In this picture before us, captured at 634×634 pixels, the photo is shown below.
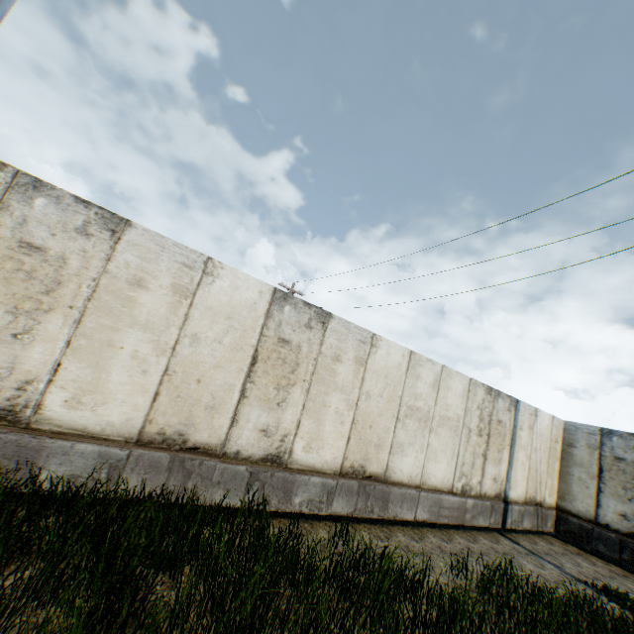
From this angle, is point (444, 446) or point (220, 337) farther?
point (444, 446)

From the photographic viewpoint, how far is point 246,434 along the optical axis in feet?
17.3

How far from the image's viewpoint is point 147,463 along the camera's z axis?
446cm

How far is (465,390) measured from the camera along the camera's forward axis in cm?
844

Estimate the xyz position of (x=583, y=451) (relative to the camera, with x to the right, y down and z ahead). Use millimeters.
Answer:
(8915, 4482, 10586)

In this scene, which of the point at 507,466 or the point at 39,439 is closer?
the point at 39,439

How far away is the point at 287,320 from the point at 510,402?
7846 mm

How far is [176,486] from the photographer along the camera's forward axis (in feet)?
15.2

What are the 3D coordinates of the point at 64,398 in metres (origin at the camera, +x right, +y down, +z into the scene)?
(-3.22, 1.05, 4.05)

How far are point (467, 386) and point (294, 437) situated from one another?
5.22m

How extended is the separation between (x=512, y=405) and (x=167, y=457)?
9.57 m

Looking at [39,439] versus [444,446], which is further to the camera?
[444,446]

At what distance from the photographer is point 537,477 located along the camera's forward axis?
10180mm

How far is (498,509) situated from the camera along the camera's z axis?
29.2ft

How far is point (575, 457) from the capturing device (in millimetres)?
10719

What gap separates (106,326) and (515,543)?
35.4 feet

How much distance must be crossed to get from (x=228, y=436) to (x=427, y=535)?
16.9 ft

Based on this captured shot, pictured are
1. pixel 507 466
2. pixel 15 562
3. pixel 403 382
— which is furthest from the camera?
pixel 507 466

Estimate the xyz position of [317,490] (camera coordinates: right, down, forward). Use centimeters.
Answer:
(1, 322, 588)

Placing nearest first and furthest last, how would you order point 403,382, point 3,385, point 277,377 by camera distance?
point 3,385 < point 277,377 < point 403,382

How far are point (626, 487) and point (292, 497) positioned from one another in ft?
34.9

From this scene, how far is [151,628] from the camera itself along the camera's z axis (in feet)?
8.18

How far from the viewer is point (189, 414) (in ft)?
15.8
